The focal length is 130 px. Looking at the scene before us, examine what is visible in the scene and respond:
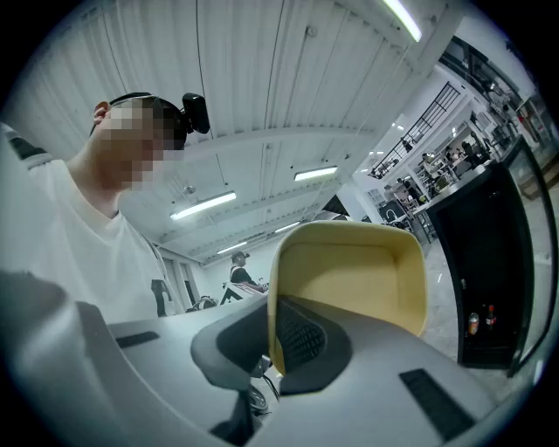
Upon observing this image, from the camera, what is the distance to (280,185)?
10.138 ft

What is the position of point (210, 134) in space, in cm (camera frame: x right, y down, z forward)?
(-85.3, -118.0, 136.4)

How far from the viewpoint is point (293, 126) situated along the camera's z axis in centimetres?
176.8

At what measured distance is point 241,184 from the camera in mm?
2456

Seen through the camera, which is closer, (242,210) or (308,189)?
(242,210)

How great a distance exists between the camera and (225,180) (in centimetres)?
216.7

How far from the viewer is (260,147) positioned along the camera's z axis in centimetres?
189.0

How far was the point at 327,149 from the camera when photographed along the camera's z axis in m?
2.557

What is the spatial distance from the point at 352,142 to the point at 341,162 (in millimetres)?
701

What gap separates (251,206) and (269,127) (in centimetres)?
187.1

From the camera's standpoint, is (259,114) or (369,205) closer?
(259,114)

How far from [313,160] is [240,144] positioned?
5.797ft

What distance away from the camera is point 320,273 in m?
0.131

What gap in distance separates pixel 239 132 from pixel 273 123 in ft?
1.661

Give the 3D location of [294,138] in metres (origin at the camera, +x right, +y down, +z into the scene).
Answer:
(0.272, -1.407, 1.833)

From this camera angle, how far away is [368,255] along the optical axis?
137 millimetres

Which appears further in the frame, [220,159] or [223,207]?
[223,207]
